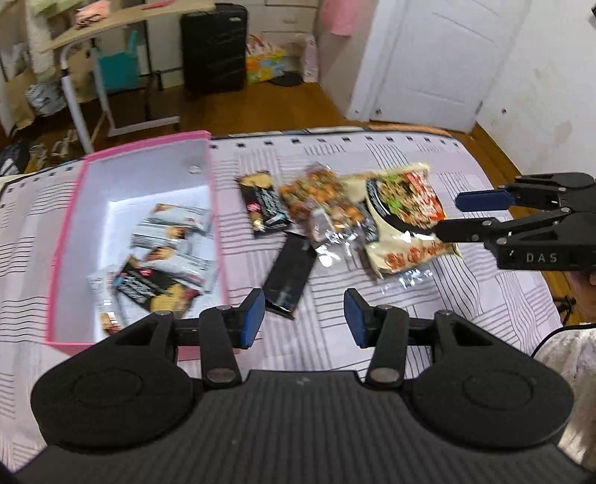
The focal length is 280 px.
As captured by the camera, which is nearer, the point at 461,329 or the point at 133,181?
the point at 461,329

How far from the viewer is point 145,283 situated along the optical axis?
0.32 metres

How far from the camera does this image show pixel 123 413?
0.131 feet

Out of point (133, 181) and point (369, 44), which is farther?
point (369, 44)

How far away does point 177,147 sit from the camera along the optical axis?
0.37 m

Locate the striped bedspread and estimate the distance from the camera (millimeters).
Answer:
[428, 305], 365 millimeters

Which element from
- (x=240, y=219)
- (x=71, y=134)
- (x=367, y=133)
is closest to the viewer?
(x=240, y=219)

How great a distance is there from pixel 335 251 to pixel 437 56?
140.6 cm

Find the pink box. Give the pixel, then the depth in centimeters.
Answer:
[67,231], 25.9 centimeters

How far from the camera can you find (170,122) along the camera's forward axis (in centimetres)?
116.7

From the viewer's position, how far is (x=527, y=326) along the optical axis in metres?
0.35

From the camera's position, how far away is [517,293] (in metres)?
0.39

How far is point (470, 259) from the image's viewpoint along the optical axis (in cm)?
41.6

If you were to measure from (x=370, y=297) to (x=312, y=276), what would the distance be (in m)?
0.08

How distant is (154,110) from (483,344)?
1646 mm

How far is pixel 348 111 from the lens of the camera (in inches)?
54.95

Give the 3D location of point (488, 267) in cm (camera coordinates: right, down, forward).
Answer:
(33.1, 6.5, 40.9)

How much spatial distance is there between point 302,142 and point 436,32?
1.16 m

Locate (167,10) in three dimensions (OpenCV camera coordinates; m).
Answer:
(-0.405, -0.664, 0.566)
